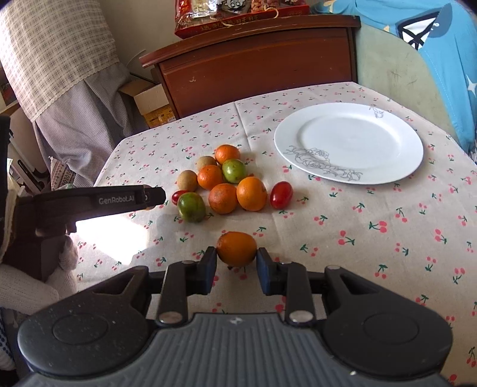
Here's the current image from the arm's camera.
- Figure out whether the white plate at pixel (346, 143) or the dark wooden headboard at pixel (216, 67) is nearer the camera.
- the white plate
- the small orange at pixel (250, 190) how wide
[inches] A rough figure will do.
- 1 in
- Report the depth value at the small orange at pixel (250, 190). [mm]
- 203 mm
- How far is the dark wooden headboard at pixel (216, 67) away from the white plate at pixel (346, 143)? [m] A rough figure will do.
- 0.32 m
